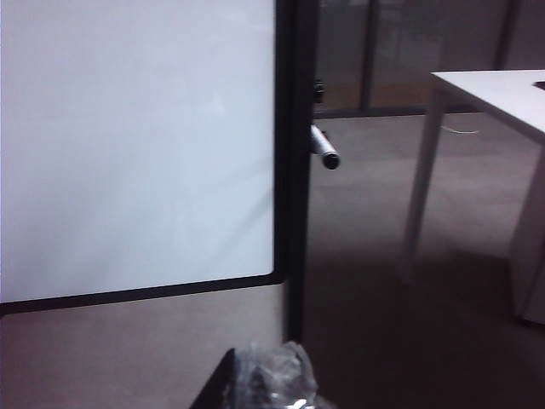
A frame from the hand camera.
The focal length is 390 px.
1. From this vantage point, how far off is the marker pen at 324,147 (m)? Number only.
0.38
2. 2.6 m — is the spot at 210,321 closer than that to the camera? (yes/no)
yes
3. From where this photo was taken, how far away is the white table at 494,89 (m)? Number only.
0.96
